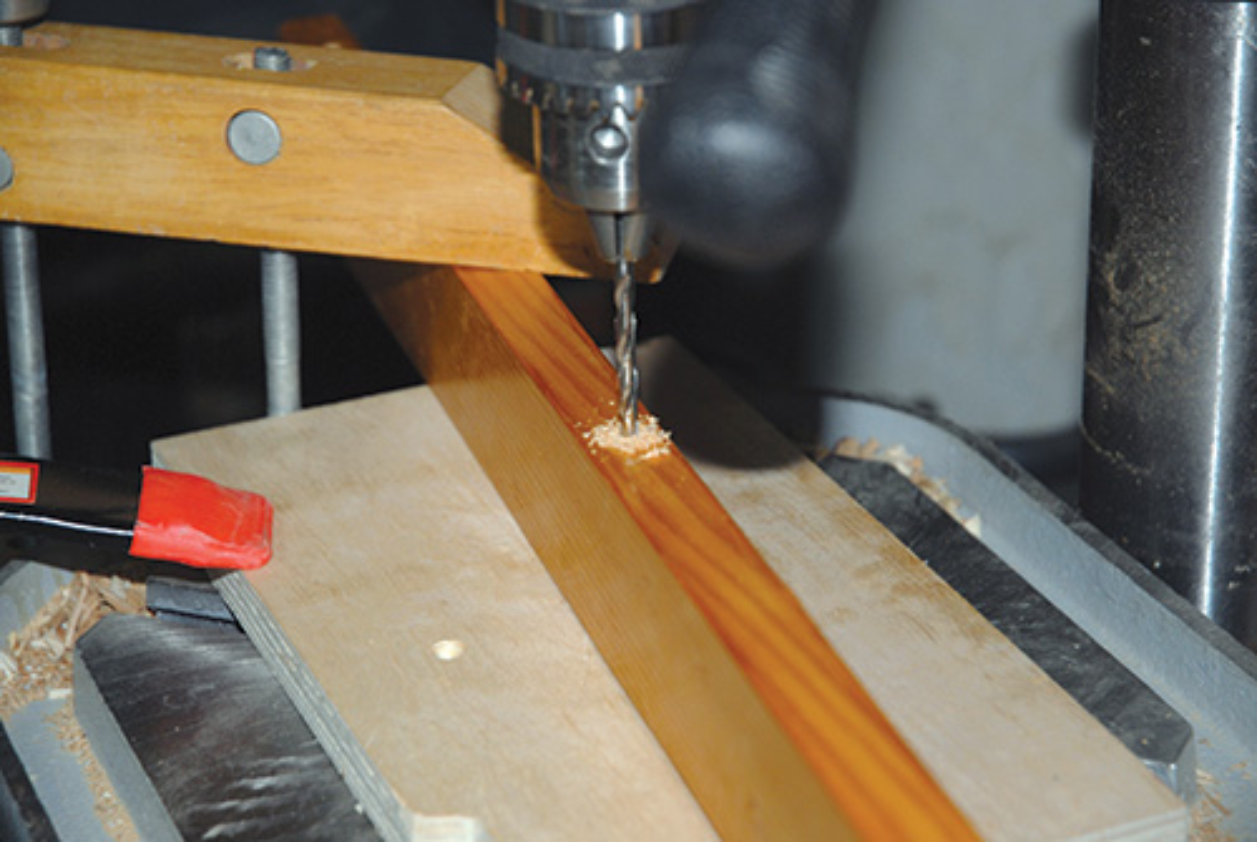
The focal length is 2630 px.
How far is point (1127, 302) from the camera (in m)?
0.791
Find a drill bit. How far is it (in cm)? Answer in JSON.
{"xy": [627, 345], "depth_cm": 73.3}
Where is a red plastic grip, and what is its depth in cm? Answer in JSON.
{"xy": [202, 524], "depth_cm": 77.9}
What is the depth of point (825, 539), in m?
0.791
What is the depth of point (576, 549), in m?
0.755
